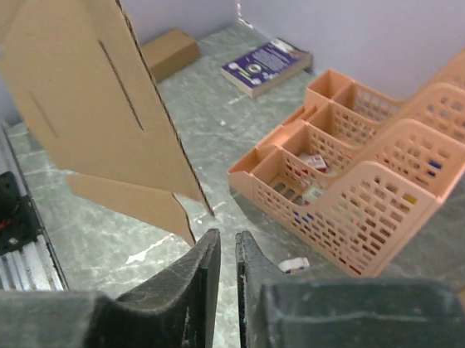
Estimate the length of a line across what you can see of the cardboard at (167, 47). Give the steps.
Real size ≈ 10.7 cm
Edge pixels: (161, 35), (180, 69)
Apparent size = √((180 − 161)² + (69 − 35)²) = 39 px
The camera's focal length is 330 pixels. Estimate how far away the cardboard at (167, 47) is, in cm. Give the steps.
Depth = focal length × real size ÷ apparent size = 330 × 10.7 ÷ 39 = 90.5 cm
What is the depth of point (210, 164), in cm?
69.5
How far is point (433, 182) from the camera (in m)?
0.397
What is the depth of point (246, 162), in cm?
65.5
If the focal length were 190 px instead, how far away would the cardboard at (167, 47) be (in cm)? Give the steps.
Depth = focal length × real size ÷ apparent size = 190 × 10.7 ÷ 39 = 52.1 cm
